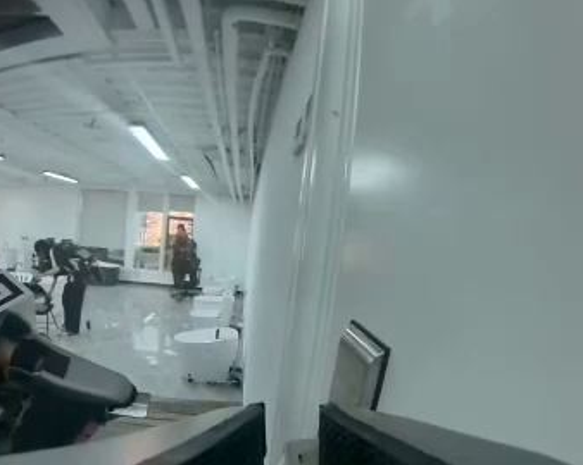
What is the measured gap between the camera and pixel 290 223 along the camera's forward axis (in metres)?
0.627

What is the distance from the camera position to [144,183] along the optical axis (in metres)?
4.008

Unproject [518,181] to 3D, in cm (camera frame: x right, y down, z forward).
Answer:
(9.8, -2.6, 9.3)

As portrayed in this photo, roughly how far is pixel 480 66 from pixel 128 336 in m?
3.971

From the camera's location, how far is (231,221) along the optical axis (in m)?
4.484

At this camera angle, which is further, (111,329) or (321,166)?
(111,329)

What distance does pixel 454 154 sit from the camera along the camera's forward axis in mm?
138

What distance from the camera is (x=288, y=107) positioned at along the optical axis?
3.192 ft

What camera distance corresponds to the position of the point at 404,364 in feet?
0.495

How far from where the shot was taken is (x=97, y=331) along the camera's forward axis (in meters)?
2.941

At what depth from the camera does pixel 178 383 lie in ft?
7.310

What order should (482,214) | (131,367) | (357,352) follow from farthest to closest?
(131,367) → (357,352) → (482,214)

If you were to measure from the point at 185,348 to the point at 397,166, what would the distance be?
106.26 inches

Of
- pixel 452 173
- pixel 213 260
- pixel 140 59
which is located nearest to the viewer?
pixel 452 173

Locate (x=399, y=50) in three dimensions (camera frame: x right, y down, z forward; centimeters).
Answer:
(9.5, -16.8, 21.0)

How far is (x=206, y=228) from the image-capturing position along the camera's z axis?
438.5 cm

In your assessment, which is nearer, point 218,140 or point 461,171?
point 461,171

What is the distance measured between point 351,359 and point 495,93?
0.214m

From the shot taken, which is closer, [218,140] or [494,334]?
[494,334]

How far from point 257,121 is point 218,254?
106.75 inches

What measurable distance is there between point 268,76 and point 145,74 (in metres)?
1.082

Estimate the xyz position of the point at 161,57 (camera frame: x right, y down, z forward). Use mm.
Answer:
(-808, -1137, 1450)

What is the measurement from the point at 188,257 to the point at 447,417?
459.8 centimetres
